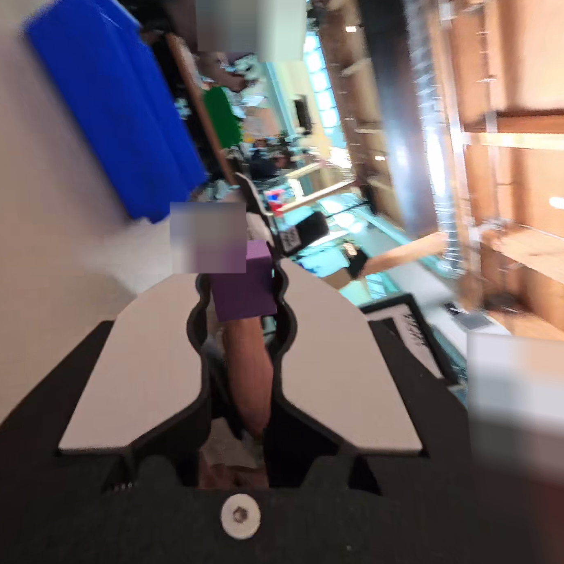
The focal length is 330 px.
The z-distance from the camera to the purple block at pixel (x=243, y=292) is 13 centimeters.
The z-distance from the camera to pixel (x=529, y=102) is 347 centimeters.
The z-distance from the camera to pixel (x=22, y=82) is 34 centimeters.
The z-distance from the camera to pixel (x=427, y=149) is 389 centimeters.
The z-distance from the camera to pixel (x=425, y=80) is 354 centimeters.
